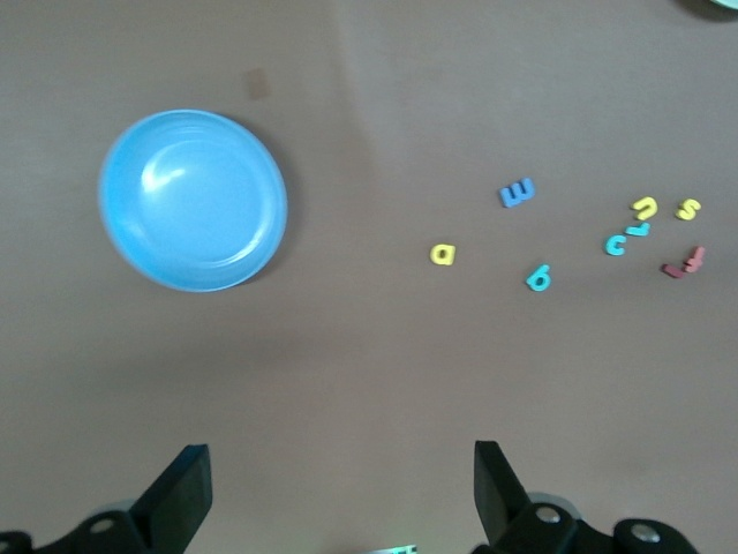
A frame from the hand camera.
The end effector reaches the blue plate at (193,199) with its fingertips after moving nineteen centimetres left, thirteen centimetres up and thirty-five centimetres forward.
